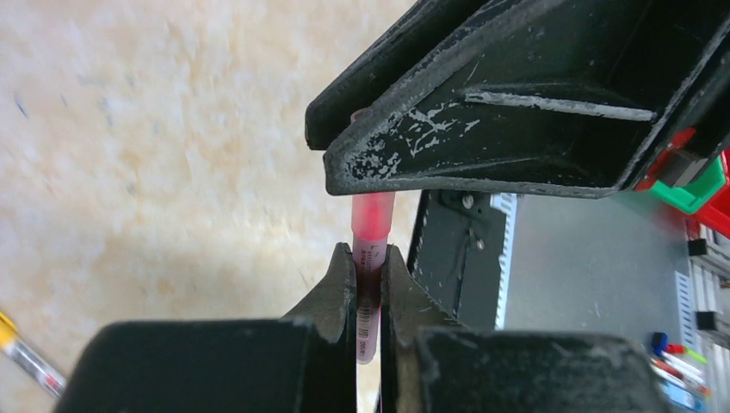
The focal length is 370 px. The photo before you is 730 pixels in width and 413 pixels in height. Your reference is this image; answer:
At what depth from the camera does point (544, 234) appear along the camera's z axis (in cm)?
49.8

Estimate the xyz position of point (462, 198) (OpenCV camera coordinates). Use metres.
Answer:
(0.110, -0.010, 0.445)

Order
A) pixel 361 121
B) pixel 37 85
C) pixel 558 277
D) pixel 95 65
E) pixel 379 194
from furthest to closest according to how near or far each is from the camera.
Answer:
pixel 558 277 → pixel 95 65 → pixel 37 85 → pixel 379 194 → pixel 361 121

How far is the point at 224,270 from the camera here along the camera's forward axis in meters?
0.32

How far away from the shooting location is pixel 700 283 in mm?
616

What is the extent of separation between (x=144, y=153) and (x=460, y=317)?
0.35 metres

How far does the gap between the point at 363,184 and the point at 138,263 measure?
0.926ft

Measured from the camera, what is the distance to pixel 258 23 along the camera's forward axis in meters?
0.41

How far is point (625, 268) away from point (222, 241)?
0.56 m

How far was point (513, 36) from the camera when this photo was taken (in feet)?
0.25

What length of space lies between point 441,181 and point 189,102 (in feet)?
1.08

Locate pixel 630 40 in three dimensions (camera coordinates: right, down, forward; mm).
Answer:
(61, -39, 87)

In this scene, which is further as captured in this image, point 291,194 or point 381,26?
point 381,26

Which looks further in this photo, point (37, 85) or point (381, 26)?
point (381, 26)

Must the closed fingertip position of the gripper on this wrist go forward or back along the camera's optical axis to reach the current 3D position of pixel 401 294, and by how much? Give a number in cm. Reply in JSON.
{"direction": "back", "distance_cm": 5.4}

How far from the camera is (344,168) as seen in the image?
3.23 inches

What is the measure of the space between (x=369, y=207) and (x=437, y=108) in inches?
1.44

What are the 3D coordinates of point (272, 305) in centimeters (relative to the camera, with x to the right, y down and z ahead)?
(-8.8, 8.7, 33.0)

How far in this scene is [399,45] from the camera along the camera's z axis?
0.09m

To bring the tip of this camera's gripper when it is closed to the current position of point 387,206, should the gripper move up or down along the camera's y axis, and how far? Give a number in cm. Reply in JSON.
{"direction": "up", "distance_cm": 1.9}

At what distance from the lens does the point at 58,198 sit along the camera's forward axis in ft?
0.93

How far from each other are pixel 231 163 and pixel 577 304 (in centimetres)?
45.6

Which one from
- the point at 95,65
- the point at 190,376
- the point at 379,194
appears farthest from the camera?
the point at 95,65

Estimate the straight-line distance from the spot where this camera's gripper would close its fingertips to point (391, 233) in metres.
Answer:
0.25

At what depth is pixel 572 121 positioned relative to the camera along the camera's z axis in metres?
0.10

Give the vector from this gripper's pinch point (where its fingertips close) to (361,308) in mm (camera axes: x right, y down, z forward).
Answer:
(-3, 16, -20)

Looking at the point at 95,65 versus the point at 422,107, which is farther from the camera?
the point at 95,65
